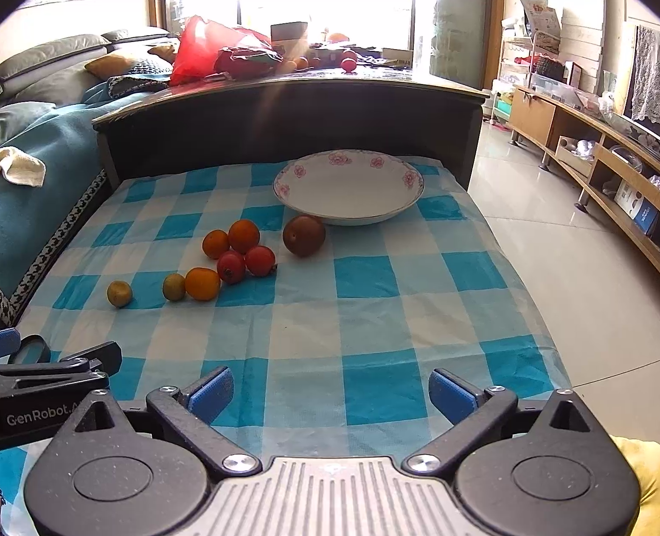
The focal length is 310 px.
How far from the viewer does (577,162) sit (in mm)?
985

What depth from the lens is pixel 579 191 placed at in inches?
43.95

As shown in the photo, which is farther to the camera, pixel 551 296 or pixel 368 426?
pixel 551 296

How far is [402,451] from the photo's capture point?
0.553 ft

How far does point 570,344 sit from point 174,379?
0.723 m

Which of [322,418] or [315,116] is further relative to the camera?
[315,116]

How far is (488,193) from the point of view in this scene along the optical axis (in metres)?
1.027

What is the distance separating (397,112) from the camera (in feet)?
1.360

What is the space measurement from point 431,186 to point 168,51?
71.46 inches

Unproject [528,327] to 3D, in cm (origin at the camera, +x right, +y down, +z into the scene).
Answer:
(17.3, 4.8, 23.1)

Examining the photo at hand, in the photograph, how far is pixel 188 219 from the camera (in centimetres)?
38.0

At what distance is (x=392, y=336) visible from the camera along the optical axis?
23.7cm

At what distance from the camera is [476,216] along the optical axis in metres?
0.361

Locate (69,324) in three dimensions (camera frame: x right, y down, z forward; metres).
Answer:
(-0.275, 0.052, 0.244)

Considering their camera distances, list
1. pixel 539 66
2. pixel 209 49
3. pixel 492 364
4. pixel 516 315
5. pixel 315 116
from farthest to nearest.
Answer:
pixel 539 66 > pixel 209 49 > pixel 315 116 > pixel 516 315 > pixel 492 364

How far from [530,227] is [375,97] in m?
0.747

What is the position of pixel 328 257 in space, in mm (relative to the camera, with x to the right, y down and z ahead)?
(-1, -11, 313)

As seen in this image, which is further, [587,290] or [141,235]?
[587,290]

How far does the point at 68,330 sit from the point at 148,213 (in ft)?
0.695

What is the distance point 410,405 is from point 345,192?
0.908 ft

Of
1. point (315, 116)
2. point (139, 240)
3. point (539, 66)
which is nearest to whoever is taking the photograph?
point (139, 240)

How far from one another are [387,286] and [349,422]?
0.425ft

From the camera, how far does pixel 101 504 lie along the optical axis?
0.101 feet
